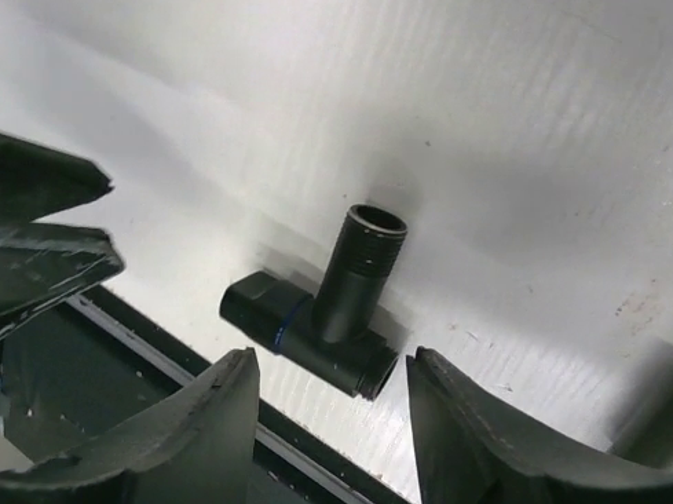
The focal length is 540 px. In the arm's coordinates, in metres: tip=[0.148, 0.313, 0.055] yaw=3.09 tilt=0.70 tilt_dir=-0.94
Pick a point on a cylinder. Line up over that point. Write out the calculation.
Cylinder: at (373, 233)
Where the gripper would land: (397, 303)
Offset right in the picture ~ -0.001 m
Offset up in the picture ~ 0.030 m
Picture right, in the arm's axes = (cos(yaw), sin(yaw)) = (cos(3.09), sin(3.09)) = (-0.999, 0.052)
Picture up, in the arm's axes = (-sin(yaw), cos(yaw)) = (-0.052, -0.999)
Move = offset right * picture right + offset up * picture up = -0.001 * (-0.999, 0.052) + 0.030 * (-0.052, -0.999) = (-0.001, -0.030) m
Goal = tip + move = (0.148, 0.313) + (-0.001, -0.030) = (0.147, 0.283) m
Distance to move = sqrt((-0.001)**2 + (-0.030)**2) = 0.030 m
Lined up already (within 0.02 m)? 0.030 >= 0.02, so no
